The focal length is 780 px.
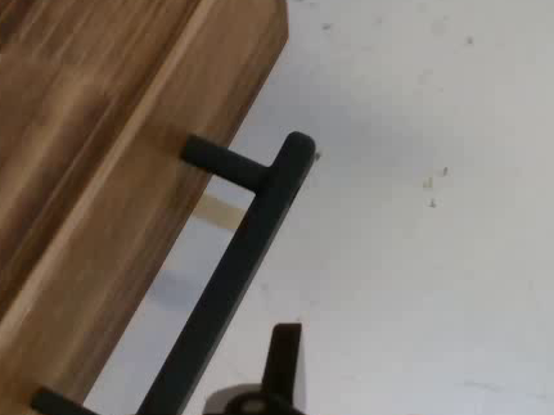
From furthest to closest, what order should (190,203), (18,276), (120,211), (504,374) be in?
1. (190,203)
2. (504,374)
3. (120,211)
4. (18,276)

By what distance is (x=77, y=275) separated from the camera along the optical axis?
12.20 inches

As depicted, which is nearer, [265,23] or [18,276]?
[18,276]

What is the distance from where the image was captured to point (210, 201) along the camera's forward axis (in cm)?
41.9

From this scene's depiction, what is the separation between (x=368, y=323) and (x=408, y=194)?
0.07 metres

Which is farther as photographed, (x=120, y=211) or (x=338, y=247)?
(x=338, y=247)

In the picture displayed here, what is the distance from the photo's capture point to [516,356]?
379 mm

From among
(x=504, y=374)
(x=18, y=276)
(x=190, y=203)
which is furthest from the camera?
(x=190, y=203)

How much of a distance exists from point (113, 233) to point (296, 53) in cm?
17.6

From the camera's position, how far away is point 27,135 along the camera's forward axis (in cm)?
28.5

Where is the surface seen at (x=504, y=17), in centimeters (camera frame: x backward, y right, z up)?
(-44.8, 13.3, 11.1)

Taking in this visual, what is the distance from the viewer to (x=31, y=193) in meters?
0.28

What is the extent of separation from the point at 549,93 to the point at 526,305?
0.407 feet

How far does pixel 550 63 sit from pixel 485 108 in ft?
0.16

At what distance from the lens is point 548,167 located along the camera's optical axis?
1.356ft

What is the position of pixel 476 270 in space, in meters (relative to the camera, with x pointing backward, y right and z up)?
(-0.396, 0.103, -0.033)

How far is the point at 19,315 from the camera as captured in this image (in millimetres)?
284

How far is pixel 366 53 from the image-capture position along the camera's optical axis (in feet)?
1.46

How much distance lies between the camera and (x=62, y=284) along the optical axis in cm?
30.1

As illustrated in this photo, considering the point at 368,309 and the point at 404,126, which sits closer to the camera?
the point at 368,309

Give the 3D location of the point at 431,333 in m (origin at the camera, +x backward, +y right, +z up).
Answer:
(-0.386, 0.077, -0.063)

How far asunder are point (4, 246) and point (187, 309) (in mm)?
137

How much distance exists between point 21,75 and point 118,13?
0.04m
